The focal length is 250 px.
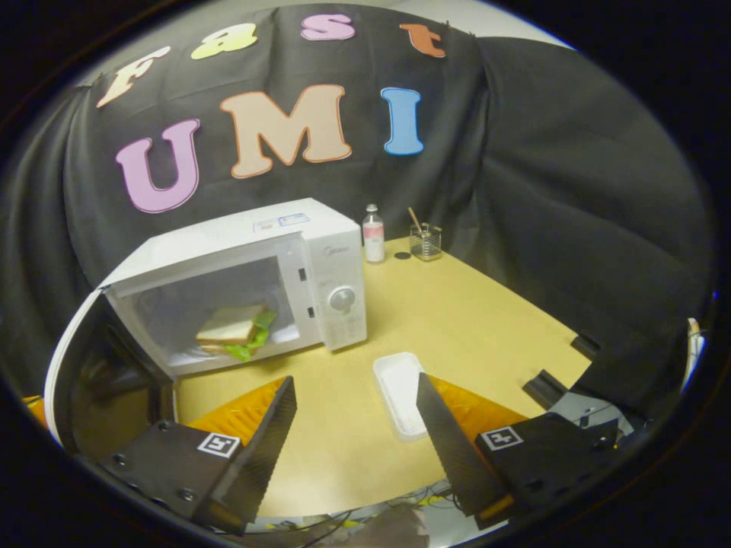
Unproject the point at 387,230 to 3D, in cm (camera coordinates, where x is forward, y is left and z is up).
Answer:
(87.6, -8.1, 17.9)

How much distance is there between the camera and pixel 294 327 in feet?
1.42

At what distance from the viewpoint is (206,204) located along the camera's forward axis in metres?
0.57

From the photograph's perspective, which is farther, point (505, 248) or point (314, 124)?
point (505, 248)

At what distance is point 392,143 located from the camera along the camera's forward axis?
2.316 feet

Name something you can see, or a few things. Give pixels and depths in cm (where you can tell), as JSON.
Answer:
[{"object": "glass holder", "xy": [426, 242]}, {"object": "small bottle", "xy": [373, 234], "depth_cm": 69.8}, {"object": "white rectangular dish", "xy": [400, 392], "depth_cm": 32.8}]

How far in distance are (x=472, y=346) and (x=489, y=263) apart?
2.606ft

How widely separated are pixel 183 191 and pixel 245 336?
540 mm

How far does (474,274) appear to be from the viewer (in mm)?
666

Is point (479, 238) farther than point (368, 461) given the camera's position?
Yes

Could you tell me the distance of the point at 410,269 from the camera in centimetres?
71.1

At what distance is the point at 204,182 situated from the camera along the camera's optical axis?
0.54m

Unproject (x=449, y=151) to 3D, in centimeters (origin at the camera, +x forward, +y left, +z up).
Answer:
(78.5, -33.1, 53.6)

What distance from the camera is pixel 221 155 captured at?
51.4 cm

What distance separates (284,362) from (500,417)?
15.99 inches

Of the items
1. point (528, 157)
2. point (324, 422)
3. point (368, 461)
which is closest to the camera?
point (368, 461)

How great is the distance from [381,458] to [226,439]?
0.931ft

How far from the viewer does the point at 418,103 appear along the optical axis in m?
0.65
